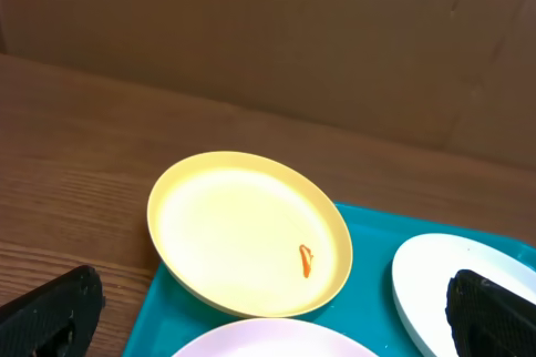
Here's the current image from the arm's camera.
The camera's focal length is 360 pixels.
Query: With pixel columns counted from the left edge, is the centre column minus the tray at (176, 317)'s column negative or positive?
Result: positive
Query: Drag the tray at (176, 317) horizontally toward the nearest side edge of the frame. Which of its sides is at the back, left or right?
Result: right
